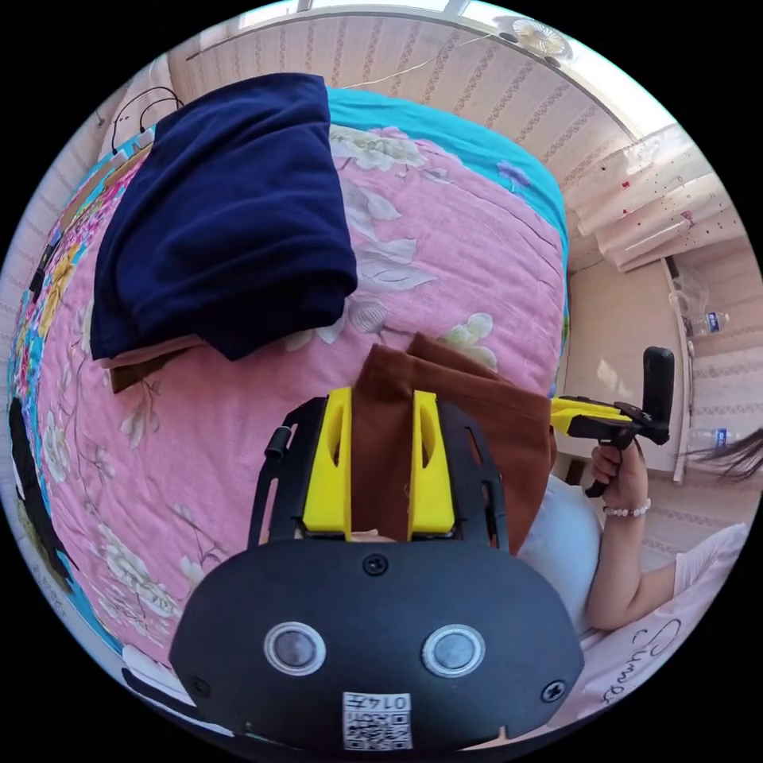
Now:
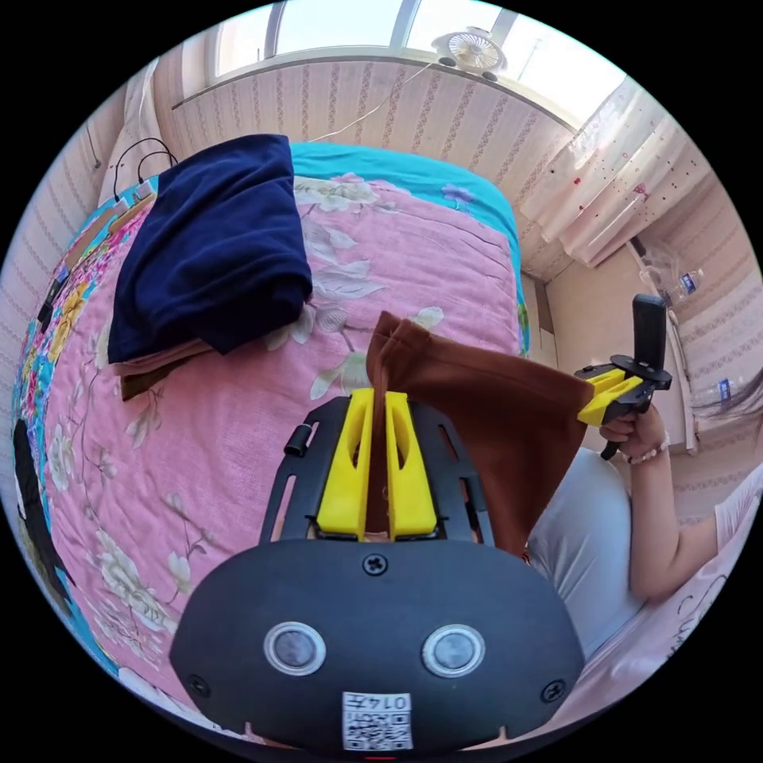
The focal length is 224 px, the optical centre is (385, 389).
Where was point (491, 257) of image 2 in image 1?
[546, 258]
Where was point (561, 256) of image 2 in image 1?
[593, 251]
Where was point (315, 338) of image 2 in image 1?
[346, 338]
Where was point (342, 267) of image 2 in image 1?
[382, 245]
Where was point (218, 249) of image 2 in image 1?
[222, 218]
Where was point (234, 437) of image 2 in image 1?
[247, 453]
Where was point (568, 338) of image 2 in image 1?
[583, 335]
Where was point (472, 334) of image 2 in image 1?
[519, 351]
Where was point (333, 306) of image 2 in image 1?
[370, 299]
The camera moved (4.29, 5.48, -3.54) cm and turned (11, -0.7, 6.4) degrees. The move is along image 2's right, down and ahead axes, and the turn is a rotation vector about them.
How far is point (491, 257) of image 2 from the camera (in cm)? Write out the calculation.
Same point in image 1: (546, 258)
Lens distortion: too large to triangulate
Estimated depth ~ 32.6 cm
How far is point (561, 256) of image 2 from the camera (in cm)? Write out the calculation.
Same point in image 1: (593, 251)
Lens distortion: too large to triangulate
Estimated depth ~ 97.7 cm
